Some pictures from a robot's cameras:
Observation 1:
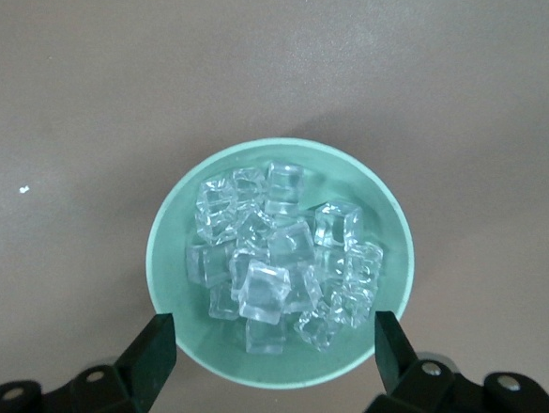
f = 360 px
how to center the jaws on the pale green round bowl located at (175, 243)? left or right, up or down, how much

56 mm to the left, then 26 mm up

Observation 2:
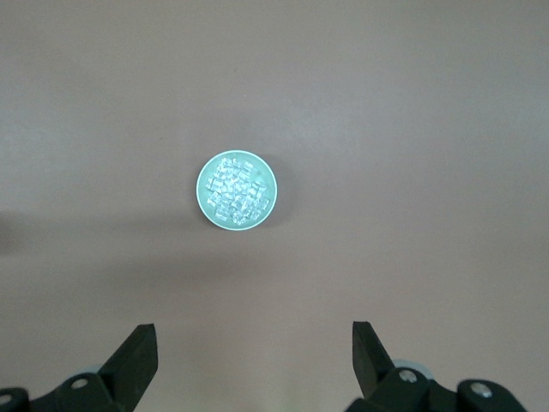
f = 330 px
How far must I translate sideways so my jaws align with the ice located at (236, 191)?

55 mm to the left

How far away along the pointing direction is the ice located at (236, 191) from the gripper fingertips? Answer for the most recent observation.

427 mm

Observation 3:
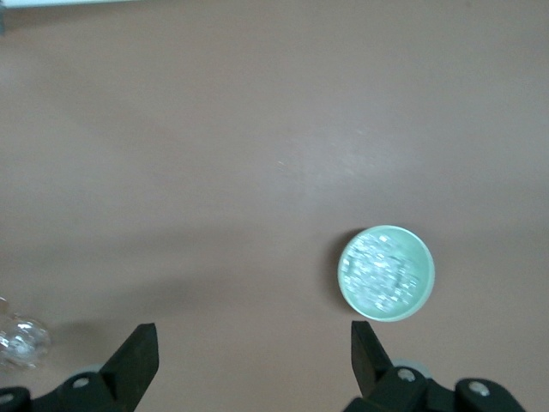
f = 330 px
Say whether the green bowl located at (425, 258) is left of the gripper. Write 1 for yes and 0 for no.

0

